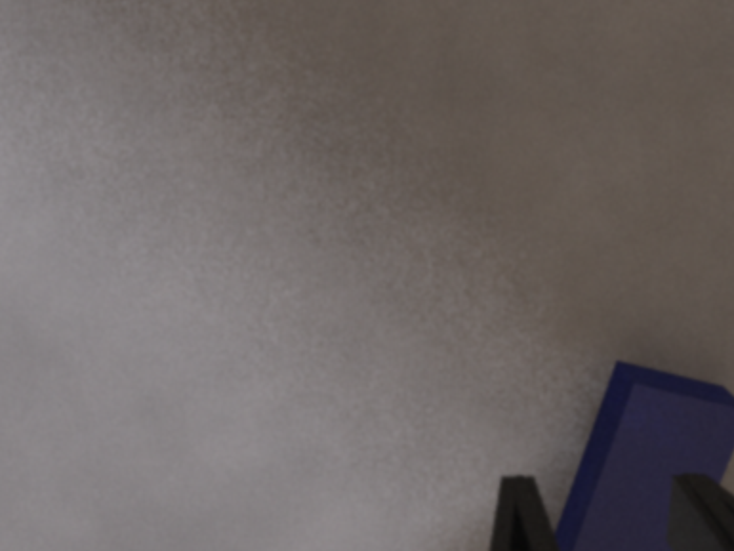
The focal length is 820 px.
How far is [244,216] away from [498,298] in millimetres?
55

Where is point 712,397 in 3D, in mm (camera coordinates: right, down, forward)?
(70, 25, 165)

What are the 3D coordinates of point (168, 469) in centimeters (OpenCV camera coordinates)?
(-4.4, 4.3, 18.2)

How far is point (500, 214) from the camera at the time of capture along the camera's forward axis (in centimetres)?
16.6

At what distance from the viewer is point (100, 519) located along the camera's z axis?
18.6cm

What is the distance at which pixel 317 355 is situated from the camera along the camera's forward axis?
0.174 metres

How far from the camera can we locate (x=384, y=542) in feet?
0.610

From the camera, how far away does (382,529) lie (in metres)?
0.185

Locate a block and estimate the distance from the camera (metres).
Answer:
[635, 485], 0.167 metres

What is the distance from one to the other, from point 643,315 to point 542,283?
0.075 ft

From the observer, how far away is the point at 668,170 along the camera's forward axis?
0.534 ft

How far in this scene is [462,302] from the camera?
0.560 ft

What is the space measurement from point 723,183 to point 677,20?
3.4 centimetres

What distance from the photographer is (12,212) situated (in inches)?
6.60

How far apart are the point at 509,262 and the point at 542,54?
0.041 m
